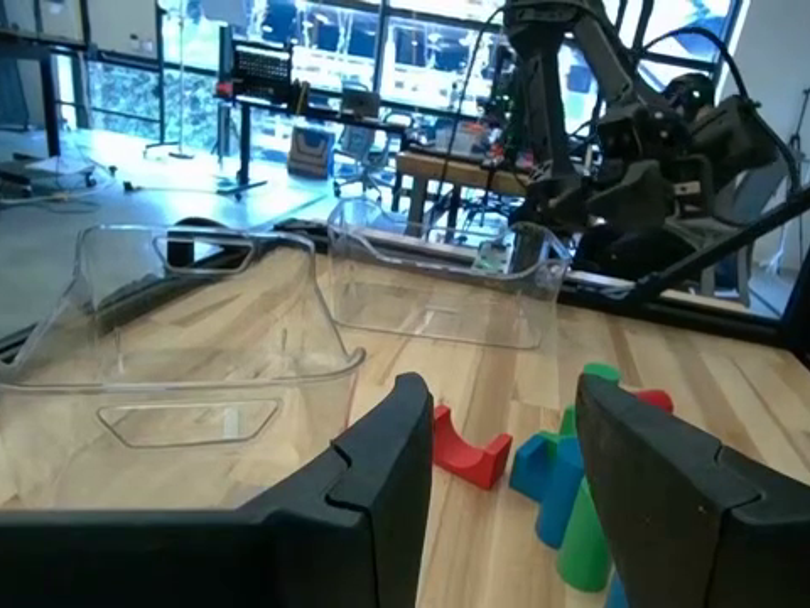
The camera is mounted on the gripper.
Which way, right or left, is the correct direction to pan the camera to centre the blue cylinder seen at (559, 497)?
right

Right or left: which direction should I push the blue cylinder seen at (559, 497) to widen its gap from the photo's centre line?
right

